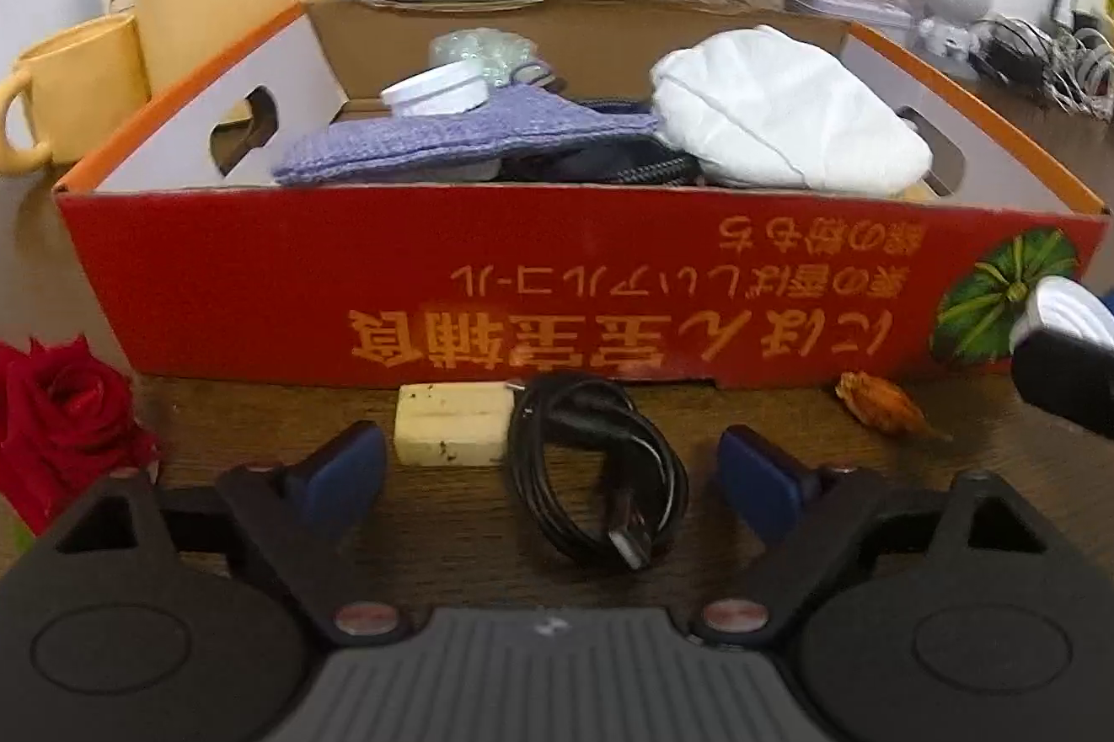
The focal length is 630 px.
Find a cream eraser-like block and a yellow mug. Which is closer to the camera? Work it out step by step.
Cream eraser-like block: pixel (447, 422), depth ≈ 15.7 cm
Yellow mug: pixel (82, 80), depth ≈ 29.4 cm
Comparison: 15.7 < 29.4
Answer: cream eraser-like block
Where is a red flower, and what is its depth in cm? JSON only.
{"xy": [49, 422], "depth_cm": 11.1}
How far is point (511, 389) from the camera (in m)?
0.166
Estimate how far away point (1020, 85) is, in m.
0.522
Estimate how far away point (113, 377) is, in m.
0.132
